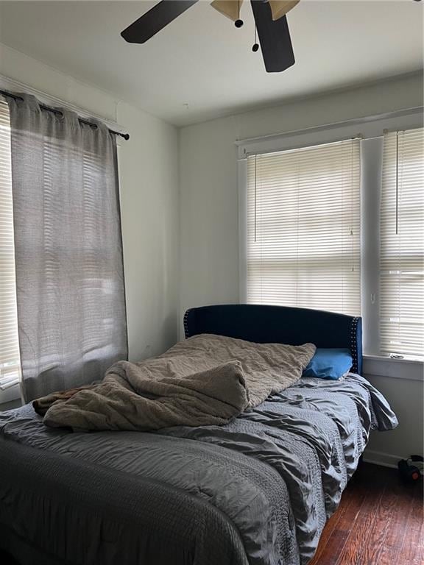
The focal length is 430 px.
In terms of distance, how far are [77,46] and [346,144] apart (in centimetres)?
194

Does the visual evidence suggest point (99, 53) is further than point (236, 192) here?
No

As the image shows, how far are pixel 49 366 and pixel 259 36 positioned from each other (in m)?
2.15

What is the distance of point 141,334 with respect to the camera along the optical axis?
11.6ft

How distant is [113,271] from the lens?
122 inches

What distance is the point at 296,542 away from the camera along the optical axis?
4.87 ft

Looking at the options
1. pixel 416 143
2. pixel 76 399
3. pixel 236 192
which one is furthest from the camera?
pixel 236 192

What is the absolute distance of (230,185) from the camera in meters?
3.69

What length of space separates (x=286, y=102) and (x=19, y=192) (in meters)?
2.13

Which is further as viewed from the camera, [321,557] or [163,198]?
[163,198]

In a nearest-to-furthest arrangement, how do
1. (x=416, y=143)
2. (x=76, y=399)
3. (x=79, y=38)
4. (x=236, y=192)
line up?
(x=76, y=399) → (x=79, y=38) → (x=416, y=143) → (x=236, y=192)

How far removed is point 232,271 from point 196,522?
2594 mm

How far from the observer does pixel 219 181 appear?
12.3 feet

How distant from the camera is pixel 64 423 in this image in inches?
71.2

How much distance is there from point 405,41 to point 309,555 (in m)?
2.67

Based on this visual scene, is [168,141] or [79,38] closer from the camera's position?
[79,38]

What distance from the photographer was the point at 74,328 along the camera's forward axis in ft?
9.20

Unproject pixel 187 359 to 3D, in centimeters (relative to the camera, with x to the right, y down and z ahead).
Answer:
(-16, 51, 285)

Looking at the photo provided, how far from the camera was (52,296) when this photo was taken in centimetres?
266

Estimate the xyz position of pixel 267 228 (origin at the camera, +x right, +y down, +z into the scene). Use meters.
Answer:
(0.46, -0.44, 3.51)

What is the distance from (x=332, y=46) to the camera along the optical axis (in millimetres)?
2512

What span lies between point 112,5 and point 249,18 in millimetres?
692

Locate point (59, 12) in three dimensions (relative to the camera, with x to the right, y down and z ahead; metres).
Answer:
(-0.78, -1.38, 2.18)
